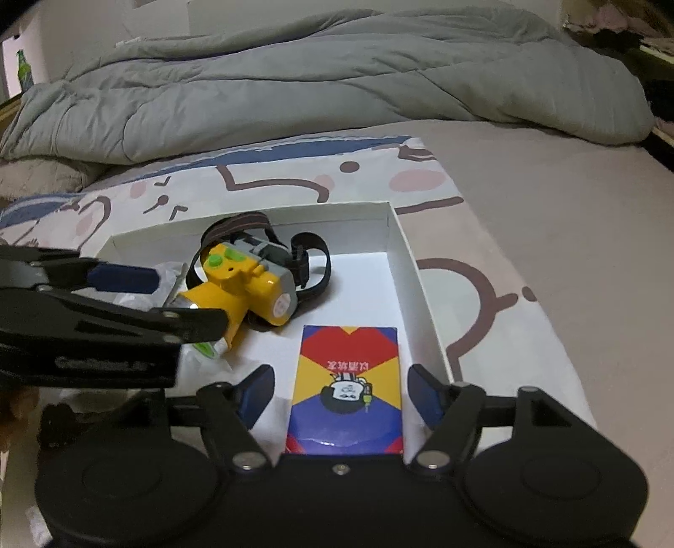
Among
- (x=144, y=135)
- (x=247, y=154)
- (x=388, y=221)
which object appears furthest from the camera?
(x=144, y=135)

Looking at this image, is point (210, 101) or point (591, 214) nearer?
point (591, 214)

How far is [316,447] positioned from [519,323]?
0.477ft

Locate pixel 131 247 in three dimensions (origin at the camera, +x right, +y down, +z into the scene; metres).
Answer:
(-0.205, -0.043, 0.250)

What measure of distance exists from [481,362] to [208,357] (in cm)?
16.6

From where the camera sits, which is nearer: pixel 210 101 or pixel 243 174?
pixel 243 174

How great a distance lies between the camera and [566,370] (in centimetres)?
15.1

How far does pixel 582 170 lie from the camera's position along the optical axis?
0.413m

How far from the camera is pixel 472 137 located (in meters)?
0.487

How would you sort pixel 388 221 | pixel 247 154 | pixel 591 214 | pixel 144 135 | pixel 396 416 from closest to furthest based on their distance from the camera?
pixel 396 416 → pixel 388 221 → pixel 591 214 → pixel 247 154 → pixel 144 135

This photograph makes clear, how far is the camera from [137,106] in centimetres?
47.5

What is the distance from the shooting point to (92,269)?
14.3 cm

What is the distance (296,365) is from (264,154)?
0.351 m

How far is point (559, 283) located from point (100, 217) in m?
0.562

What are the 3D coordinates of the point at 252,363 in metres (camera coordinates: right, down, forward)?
(-0.061, 0.047, 0.197)

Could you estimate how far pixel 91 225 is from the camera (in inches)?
13.03

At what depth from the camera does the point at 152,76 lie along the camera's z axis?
510 mm

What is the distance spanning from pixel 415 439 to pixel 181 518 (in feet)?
0.448

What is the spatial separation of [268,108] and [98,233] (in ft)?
1.190

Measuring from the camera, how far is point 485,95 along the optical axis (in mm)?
500

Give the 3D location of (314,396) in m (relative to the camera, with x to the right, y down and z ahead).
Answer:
(-0.016, 0.056, 0.163)

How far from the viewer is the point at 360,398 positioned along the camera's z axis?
161 millimetres

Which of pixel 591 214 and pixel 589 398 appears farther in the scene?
pixel 591 214
